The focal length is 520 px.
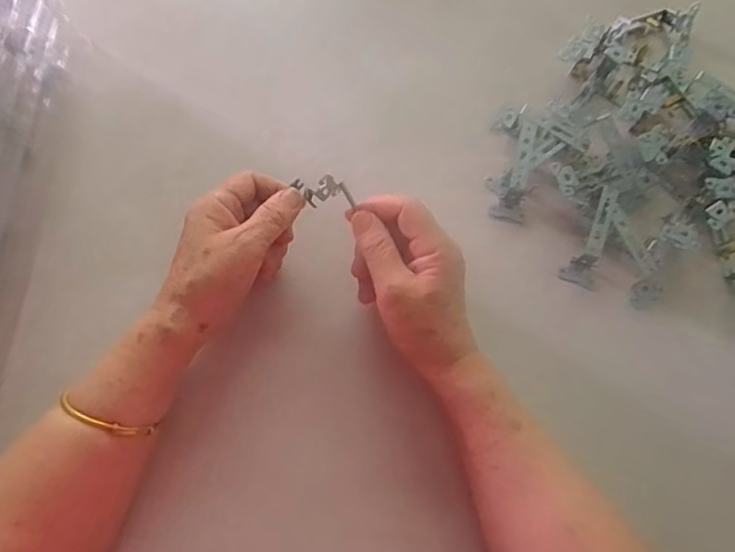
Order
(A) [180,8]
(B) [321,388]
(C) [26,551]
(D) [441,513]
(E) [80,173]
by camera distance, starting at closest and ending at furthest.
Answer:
(C) [26,551], (D) [441,513], (B) [321,388], (E) [80,173], (A) [180,8]

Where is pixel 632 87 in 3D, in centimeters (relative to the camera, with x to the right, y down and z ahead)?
(25.7, -18.3, 50.4)

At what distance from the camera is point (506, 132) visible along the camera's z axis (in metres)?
0.492

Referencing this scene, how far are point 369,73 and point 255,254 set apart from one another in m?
0.243

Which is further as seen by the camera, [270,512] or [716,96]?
[716,96]

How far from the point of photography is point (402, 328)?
1.198 feet

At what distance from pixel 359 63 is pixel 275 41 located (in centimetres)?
9.0

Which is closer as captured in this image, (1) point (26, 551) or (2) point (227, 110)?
(1) point (26, 551)

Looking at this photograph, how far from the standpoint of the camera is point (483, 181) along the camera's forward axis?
47.7cm

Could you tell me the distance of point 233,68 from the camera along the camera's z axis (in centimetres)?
51.5

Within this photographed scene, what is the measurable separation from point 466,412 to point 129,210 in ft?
1.121

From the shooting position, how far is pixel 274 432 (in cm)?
41.3

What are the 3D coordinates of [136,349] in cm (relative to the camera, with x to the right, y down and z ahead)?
(-15.6, 5.0, 35.0)

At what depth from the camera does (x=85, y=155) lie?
1.547 feet

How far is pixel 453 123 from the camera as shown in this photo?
0.489 m

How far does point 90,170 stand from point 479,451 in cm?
41.0

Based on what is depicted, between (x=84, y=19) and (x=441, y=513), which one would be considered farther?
(x=84, y=19)

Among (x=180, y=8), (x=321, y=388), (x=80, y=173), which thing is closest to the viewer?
(x=321, y=388)

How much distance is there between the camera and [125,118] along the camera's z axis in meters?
0.484

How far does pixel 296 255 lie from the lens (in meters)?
0.432

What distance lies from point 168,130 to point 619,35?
44.9 centimetres

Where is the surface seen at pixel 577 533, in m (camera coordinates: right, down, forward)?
(0.132, 0.163, 0.328)

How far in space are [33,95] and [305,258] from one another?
30.1 centimetres
